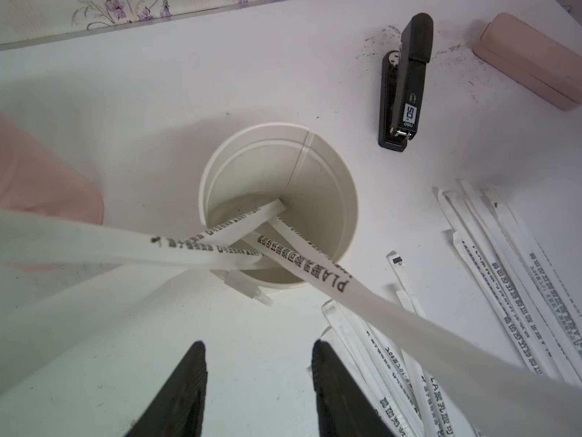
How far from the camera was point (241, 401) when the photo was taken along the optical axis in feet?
0.660

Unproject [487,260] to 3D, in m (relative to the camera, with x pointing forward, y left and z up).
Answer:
(0.289, -0.209, -0.042)

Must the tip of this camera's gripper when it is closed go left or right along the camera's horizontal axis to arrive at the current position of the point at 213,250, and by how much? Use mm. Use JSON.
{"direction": "left", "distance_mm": 24}

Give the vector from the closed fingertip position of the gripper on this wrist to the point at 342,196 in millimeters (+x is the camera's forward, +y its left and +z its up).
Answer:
(68, -43, 63)

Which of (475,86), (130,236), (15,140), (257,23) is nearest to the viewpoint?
(130,236)

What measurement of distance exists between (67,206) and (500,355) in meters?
0.407

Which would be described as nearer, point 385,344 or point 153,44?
point 385,344

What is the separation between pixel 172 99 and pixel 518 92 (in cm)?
48.3

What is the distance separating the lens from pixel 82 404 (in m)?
0.176

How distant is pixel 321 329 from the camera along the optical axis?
0.232 meters

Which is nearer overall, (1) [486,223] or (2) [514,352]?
(2) [514,352]

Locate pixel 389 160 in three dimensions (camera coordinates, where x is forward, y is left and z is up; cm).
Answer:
(30.7, -11.5, 6.6)

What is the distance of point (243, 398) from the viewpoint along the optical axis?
202mm

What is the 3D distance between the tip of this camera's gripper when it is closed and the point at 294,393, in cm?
14.7

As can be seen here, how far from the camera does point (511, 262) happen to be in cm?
29.3

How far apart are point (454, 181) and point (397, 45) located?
0.687ft

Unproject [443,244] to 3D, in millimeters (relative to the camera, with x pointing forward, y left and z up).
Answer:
(287, -164, -26)

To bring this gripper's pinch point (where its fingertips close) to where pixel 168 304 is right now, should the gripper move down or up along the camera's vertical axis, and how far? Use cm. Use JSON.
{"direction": "down", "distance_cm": 2.3}

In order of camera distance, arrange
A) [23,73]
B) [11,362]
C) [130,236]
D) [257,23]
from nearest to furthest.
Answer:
1. [130,236]
2. [11,362]
3. [23,73]
4. [257,23]

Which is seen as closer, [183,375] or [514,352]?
[183,375]

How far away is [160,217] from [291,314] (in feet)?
0.506

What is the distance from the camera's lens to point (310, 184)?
0.194 meters

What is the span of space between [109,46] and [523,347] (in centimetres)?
55.3

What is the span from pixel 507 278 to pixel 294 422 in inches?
10.22

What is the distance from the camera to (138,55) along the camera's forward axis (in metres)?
0.283

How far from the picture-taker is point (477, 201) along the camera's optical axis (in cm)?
31.0

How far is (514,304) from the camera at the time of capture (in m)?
0.279
